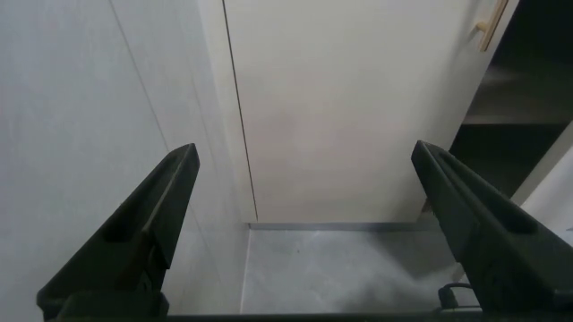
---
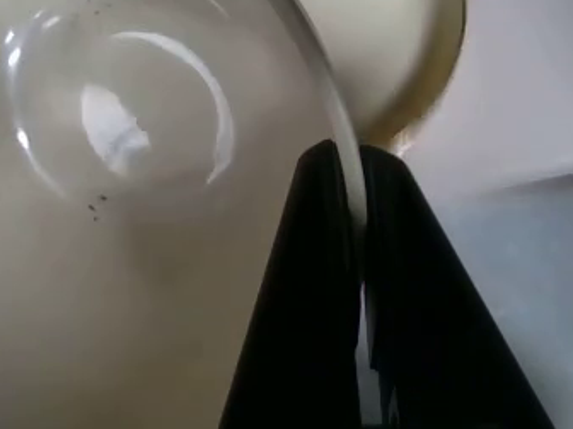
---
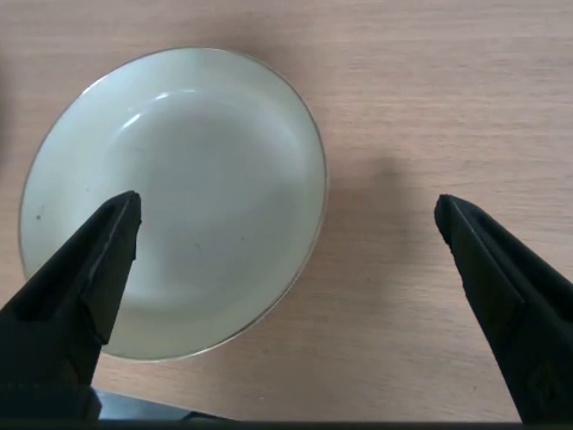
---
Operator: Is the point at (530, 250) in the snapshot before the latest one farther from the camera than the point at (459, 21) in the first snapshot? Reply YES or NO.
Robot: YES
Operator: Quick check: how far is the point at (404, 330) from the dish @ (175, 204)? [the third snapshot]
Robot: 12.3 centimetres
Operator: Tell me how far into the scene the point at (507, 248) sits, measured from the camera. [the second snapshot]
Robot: 62.4 centimetres
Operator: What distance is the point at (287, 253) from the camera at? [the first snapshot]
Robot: 79.9 centimetres
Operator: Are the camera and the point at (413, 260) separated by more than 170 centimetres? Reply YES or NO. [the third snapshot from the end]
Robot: NO
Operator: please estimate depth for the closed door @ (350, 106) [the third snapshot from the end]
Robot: 56.6 centimetres
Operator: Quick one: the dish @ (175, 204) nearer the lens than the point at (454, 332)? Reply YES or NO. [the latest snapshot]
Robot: NO
